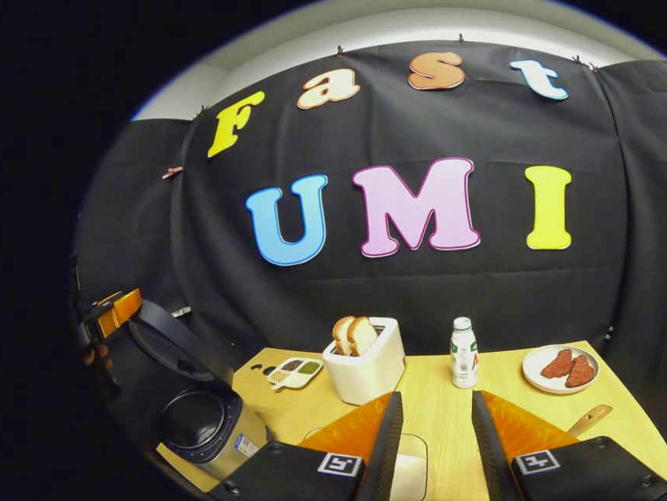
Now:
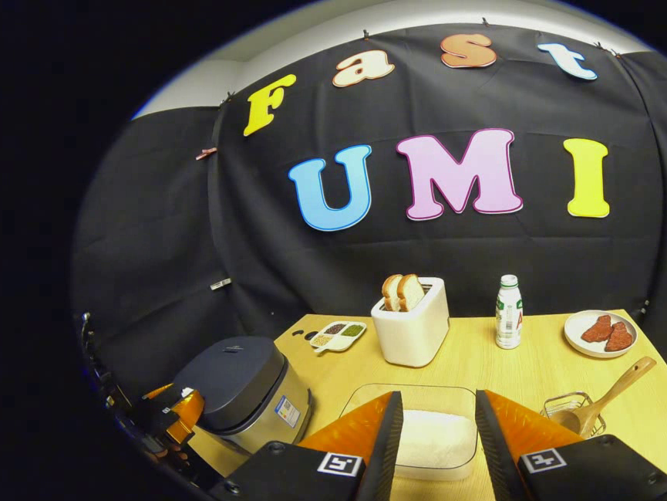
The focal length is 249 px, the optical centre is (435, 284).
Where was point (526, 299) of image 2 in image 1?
[482, 337]
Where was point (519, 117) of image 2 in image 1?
[480, 144]
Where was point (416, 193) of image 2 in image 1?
[371, 228]
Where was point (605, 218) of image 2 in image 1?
[566, 249]
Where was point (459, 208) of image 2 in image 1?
[414, 245]
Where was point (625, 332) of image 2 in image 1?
[587, 365]
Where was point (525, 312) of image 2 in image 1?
[482, 350]
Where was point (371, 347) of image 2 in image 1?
[327, 386]
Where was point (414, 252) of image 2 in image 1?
[369, 289]
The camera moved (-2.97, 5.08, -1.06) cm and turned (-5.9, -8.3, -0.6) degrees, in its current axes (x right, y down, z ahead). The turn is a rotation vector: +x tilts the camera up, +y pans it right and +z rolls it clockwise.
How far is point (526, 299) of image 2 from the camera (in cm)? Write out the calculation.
In image 1: (482, 337)
Lens distortion: too large to triangulate
Depth ≈ 82.1 cm
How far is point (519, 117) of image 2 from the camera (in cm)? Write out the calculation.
In image 1: (480, 144)
Lens distortion: too large to triangulate
Depth ≈ 58.9 cm
